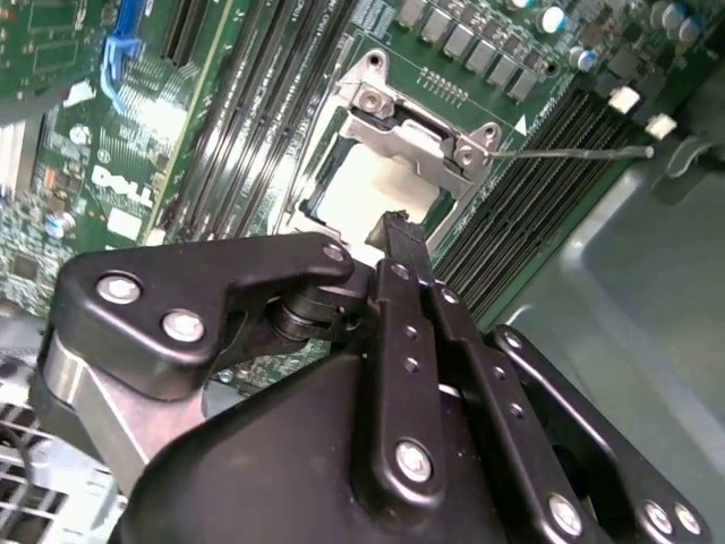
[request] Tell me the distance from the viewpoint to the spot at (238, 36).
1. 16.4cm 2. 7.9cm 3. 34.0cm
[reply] 1
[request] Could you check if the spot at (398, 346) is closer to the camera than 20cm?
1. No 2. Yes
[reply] 2
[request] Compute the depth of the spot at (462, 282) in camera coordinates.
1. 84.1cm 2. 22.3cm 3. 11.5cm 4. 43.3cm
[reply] 2
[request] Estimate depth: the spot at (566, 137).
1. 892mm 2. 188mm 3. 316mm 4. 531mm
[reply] 2
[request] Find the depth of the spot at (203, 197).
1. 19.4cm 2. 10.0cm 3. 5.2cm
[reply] 1
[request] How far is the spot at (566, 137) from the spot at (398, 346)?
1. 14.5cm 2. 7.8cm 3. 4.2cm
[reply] 1
